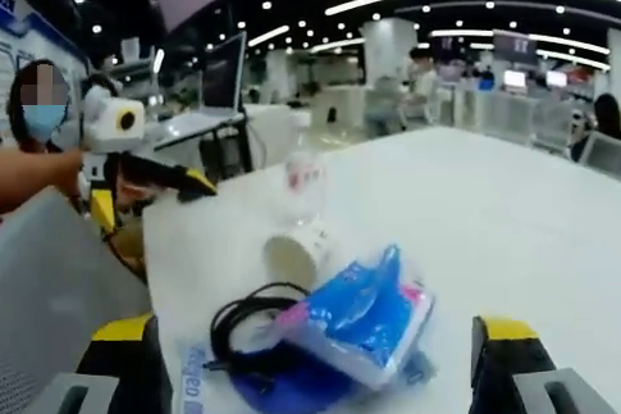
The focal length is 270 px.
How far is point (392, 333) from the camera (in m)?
0.18
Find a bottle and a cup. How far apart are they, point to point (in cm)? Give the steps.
Bottle: at (305, 181), depth: about 39.9 cm
Cup: at (297, 253), depth: about 28.3 cm
Difference across the image: about 8.5 cm
Depth difference = 39.9 - 28.3 = 11.6 cm
Straight-line distance = sqrt(difference across the image^2 + depth difference^2) = sqrt(8.5^2 + 11.6^2) = 14.4 cm
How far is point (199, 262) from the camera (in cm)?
36.4
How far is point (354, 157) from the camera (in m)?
0.75
